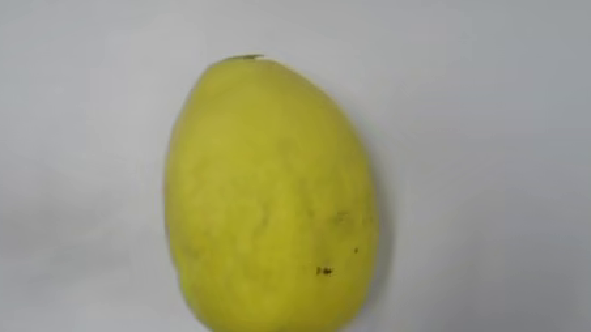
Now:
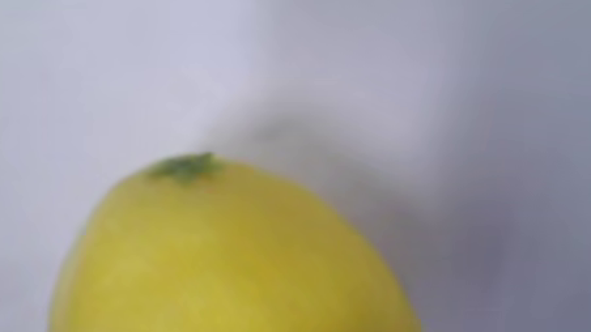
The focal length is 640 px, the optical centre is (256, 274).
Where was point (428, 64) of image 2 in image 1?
[378, 52]
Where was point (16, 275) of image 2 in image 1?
[117, 201]
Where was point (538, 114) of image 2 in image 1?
[444, 80]
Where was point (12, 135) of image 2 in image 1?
[129, 102]
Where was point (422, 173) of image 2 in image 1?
[381, 119]
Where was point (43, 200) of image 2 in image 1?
[143, 145]
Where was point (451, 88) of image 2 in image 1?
[393, 66]
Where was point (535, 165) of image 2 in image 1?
[447, 112]
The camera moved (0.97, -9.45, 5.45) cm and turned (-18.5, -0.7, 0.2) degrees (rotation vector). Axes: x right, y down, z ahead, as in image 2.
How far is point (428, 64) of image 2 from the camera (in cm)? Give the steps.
Match in image 1: (378, 52)
Lens distortion: small
Without the rotation = (378, 52) rotated by (18.5, 0.7, -0.2) degrees = (409, -221)
Disparity in y = -221 - 64 = -285 px
Pixels from centre = -221 - 274 = -495 px
Depth = (focal length * move down - pixels from centre * move ahead) / disparity = (640 * (-9.45) - (-495) * 5.45) / (-285) = (-6048 - (-2697.75)) / (-285) = -3350.25 / (-285) = 11.8 cm
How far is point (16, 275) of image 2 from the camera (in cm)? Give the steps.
Match in image 1: (117, 201)
Lens distortion: small
Without the rotation = (117, 201) rotated by (18.5, 0.7, -0.2) degrees = (112, -23)
Disparity in y = -23 - 275 = -298 px
Pixels from centre = -23 - 274 = -297 px
Depth = (focal length * move down - pixels from centre * move ahead) / disparity = (640 * (-9.45) - (-297) * 5.45) / (-298) = (-6048 - (-1618.65)) / (-298) = -4429.35 / (-298) = 14.9 cm
